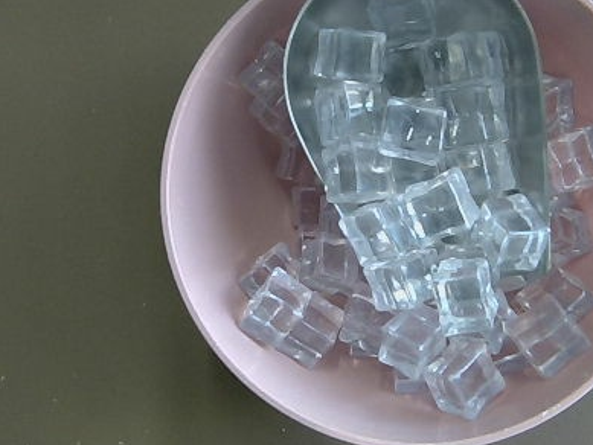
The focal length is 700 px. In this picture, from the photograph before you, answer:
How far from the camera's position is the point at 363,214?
0.283 m

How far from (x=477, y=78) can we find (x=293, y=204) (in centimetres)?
11.8

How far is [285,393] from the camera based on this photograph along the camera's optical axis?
284 millimetres

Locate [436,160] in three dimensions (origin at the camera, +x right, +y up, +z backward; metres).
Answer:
(0.055, 0.024, -0.276)

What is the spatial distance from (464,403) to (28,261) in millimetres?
247

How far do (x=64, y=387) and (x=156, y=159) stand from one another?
0.132 meters

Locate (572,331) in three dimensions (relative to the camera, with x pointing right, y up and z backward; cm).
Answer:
(11.1, -4.4, -27.9)

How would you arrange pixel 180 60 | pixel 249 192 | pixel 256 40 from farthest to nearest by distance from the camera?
pixel 180 60 → pixel 249 192 → pixel 256 40

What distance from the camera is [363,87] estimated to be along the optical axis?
285 millimetres

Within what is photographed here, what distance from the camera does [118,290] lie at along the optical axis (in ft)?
1.268

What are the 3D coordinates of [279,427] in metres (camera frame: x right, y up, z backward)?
(-0.009, -0.107, -0.372)

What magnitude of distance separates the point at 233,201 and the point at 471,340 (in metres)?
0.124

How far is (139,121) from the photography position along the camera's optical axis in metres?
0.388

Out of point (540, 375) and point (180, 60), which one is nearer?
point (540, 375)

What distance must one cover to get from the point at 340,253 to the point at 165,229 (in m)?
0.077

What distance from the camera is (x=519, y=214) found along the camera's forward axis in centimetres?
27.3

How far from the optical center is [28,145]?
39.6 centimetres

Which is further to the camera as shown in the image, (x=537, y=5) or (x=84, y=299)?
(x=84, y=299)

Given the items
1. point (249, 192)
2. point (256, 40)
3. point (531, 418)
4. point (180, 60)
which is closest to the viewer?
point (531, 418)

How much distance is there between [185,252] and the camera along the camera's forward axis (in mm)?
288

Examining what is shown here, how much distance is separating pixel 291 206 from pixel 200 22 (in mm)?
116

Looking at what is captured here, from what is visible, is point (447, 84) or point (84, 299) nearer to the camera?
point (447, 84)

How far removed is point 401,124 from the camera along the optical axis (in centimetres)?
27.7
